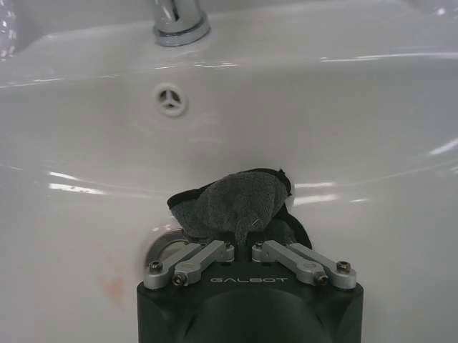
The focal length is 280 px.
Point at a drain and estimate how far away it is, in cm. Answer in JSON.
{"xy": [170, 101], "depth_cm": 22.9}
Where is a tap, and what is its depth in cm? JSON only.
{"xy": [182, 24], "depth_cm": 23.0}
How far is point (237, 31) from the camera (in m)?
0.236
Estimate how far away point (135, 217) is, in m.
0.268
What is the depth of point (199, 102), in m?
0.224
